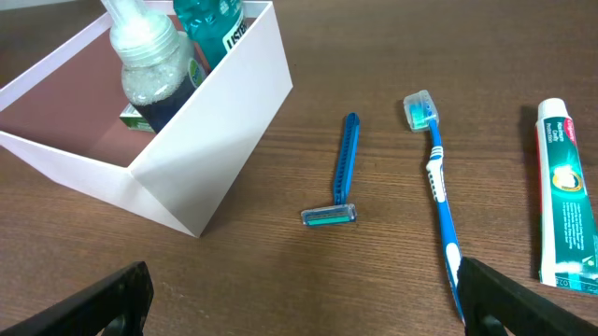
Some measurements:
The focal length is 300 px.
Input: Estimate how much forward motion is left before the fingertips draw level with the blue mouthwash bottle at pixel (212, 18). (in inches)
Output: Only counting the approach direction, the blue mouthwash bottle at pixel (212, 18) is forward of the fingertip plane by 7 inches.
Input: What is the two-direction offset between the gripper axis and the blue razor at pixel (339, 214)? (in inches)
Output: The sideways and vertical offset from the gripper's axis to the blue razor at pixel (339, 214) is 1 inch to the right and 2 inches down.
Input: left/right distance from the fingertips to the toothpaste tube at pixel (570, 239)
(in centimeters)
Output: The sideways correction needed to align the end effector with the toothpaste tube at pixel (570, 239) is 16 centimeters to the right.
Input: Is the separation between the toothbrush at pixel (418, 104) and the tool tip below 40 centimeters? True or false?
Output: true
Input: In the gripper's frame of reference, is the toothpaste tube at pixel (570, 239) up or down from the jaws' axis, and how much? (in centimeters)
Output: For the arm to point straight at the toothpaste tube at pixel (570, 239), its up/down shift in the end effector's frame is 4 centimeters down.
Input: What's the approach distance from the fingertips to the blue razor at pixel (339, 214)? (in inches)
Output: Projected onto the approach axis, the distance from the fingertips to the blue razor at pixel (339, 214) comes to 4 inches.
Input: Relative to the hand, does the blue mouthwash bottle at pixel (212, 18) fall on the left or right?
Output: Measured against the claw, the blue mouthwash bottle at pixel (212, 18) lies left.
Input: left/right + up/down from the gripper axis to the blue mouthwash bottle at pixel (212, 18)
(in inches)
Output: Aligning the claw with the blue mouthwash bottle at pixel (212, 18) in the gripper's frame takes 2 inches to the left and 3 inches up.
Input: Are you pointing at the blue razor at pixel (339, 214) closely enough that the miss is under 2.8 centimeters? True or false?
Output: false
